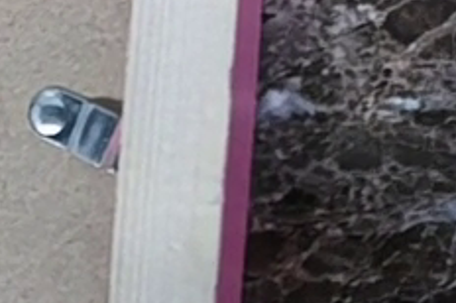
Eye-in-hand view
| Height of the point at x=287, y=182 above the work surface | 0.0 centimeters |
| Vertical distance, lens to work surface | 10.1 centimeters |
